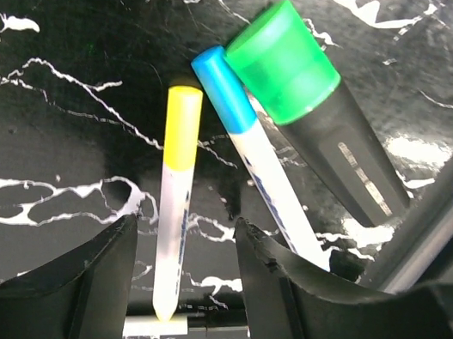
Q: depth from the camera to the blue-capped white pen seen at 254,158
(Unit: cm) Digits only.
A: 13.2
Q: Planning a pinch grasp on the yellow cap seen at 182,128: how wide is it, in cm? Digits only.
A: 1.2
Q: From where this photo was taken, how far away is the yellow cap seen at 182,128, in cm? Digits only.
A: 12.2
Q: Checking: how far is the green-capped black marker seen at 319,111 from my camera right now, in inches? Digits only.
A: 4.5
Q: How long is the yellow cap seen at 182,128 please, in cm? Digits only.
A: 3.2
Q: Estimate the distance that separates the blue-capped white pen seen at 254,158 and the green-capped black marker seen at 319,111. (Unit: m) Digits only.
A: 0.030
